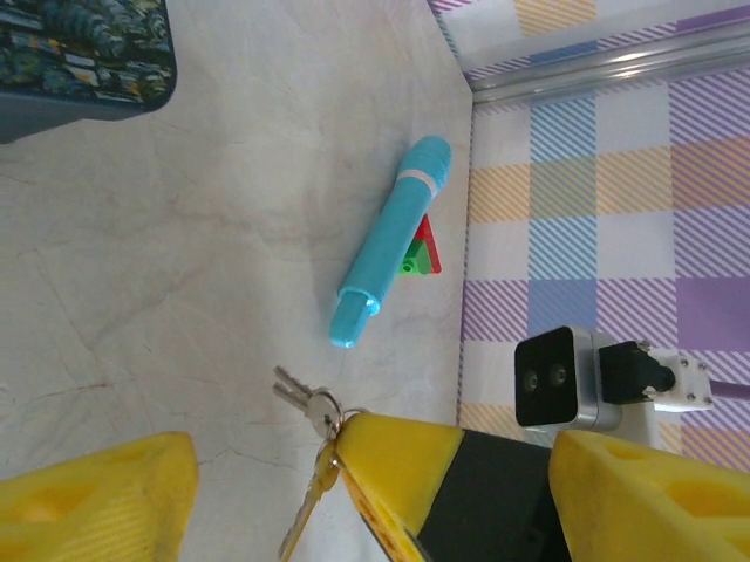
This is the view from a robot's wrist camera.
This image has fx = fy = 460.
Operator: What's the z-distance of the key at pixel x=326, y=471 from the camera?
A) 77 millimetres B) 155 millimetres
Robot: B
Operator: How far sideways must you move the gripper to be aligned with the key at pixel x=326, y=471?
Robot: Left: 15 millimetres.
Operator: What is the vertical displacement of the key at pixel x=326, y=471 from the gripper axis in the gripper's frame?
A) down: 53 millimetres B) up: 53 millimetres
Robot: A
